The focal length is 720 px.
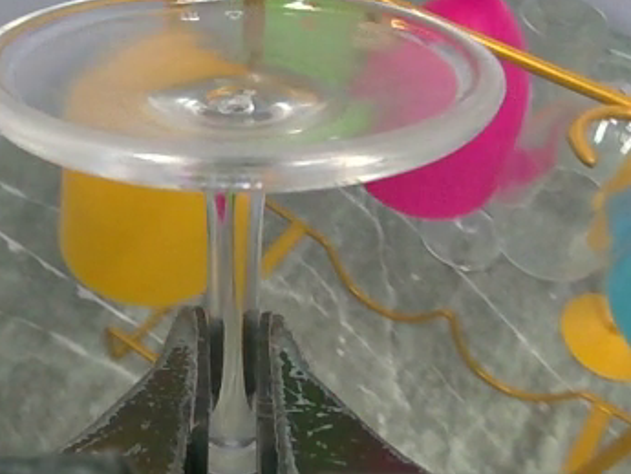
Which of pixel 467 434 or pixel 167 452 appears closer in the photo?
pixel 167 452

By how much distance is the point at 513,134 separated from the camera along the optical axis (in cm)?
34.0

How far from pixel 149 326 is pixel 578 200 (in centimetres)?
30.4

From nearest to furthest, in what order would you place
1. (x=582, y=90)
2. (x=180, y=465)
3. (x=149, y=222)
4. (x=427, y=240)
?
(x=180, y=465) → (x=582, y=90) → (x=149, y=222) → (x=427, y=240)

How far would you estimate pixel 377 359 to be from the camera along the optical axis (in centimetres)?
51.9

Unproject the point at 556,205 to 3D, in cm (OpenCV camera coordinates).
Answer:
(11.2, -1.5, 34.7)

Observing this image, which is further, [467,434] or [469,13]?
[467,434]

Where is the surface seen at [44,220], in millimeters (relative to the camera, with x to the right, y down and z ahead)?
(-215, -13, 553)

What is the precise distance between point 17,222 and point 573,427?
438mm

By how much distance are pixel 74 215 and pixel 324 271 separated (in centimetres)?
29.2

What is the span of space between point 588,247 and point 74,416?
1.075 feet

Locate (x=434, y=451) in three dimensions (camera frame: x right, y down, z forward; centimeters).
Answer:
(7.8, 14.2, 48.2)

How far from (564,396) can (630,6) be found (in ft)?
1.717

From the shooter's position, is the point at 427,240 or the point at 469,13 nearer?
the point at 469,13

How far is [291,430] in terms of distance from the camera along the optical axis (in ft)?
0.302

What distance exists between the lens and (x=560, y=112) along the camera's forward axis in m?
0.330

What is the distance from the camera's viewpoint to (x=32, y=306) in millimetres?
505

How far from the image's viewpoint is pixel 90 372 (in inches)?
18.92

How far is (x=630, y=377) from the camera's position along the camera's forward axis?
0.534m

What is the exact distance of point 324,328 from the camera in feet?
1.734

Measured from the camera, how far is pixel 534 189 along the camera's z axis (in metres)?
0.349

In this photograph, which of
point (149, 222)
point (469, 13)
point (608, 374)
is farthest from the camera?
point (608, 374)

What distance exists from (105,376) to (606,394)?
1.163ft
